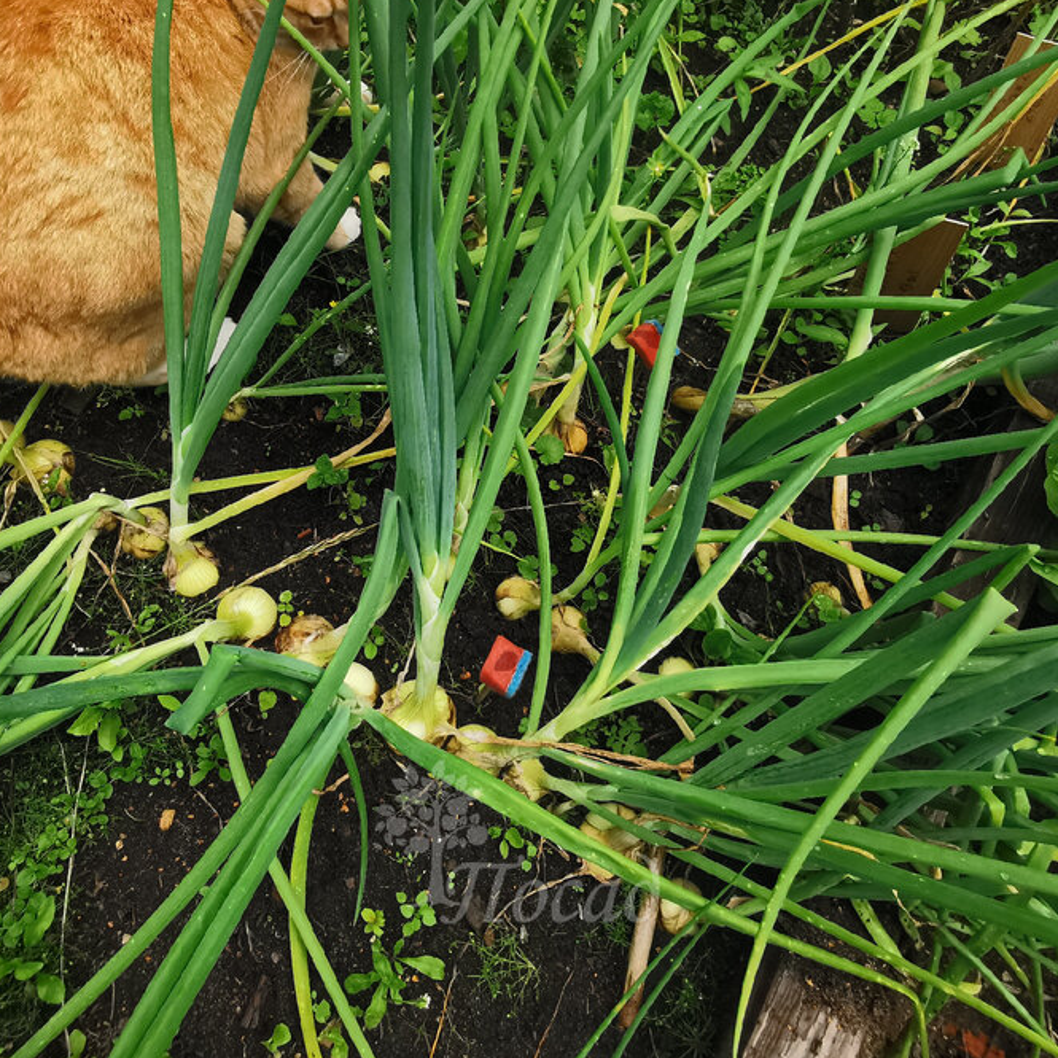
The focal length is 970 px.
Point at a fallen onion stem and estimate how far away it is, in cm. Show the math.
Pixel: (641, 947)
Edge pixels: (626, 1030), (661, 848)
Span in the image = √((661 - 626)² + (1030 - 848)²) = 185 px
Physical span ≈ 8.8 cm
Depth = focal length × physical span / span in the image = 970 × 8.8 / 185 = 46.1 cm
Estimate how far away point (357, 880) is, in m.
0.480
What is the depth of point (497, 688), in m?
0.502
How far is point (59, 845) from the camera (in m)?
0.475
